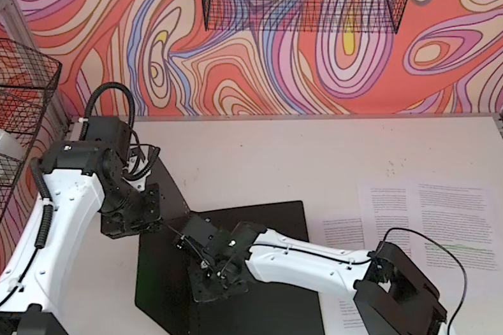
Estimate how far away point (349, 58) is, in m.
1.160
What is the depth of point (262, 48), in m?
1.133
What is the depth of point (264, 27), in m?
1.092
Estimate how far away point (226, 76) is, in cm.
118.9
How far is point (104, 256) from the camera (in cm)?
70.9
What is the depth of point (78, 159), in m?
0.564
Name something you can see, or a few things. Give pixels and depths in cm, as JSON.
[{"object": "white RAY file folder", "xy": [293, 311], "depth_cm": 90.1}, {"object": "paper sheet", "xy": [391, 213], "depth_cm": 105.6}, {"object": "paper sheet pink highlight", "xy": [343, 231], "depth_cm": 102.0}]
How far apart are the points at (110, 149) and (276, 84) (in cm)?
67.5
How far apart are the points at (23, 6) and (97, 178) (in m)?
0.671
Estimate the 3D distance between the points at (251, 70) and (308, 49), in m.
0.152
